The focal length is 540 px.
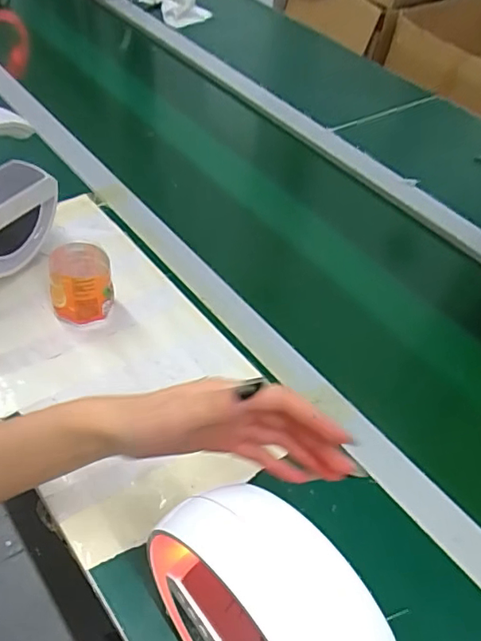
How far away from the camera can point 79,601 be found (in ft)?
3.236

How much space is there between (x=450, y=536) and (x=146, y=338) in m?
0.330

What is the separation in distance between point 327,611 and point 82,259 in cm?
43.1

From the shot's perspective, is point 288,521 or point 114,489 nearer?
point 288,521

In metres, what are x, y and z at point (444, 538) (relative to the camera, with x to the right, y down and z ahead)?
(0.163, 0.180, 0.432)

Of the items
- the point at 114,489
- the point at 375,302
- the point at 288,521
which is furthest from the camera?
the point at 375,302

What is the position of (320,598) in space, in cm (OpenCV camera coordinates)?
(3.6, 12.5, 22.6)

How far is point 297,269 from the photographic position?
2.741ft

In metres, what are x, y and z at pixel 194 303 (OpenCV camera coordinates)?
(-0.054, -0.012, 0.604)

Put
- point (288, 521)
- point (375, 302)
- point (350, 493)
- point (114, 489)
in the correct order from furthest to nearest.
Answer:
point (375, 302) → point (350, 493) → point (114, 489) → point (288, 521)

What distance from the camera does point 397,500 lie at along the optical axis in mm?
455

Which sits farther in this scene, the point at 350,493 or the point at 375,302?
the point at 375,302

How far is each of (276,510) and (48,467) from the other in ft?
0.585

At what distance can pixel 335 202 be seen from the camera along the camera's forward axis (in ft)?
2.850

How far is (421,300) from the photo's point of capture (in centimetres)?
74.9

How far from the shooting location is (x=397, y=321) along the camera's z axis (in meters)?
0.756

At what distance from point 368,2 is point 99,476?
6.922ft

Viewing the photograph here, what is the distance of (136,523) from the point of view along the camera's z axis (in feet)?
1.327

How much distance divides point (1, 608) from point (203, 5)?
49.46 inches

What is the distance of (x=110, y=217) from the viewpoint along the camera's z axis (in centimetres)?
68.5

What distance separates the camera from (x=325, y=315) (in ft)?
2.633

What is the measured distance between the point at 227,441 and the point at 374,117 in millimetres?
742
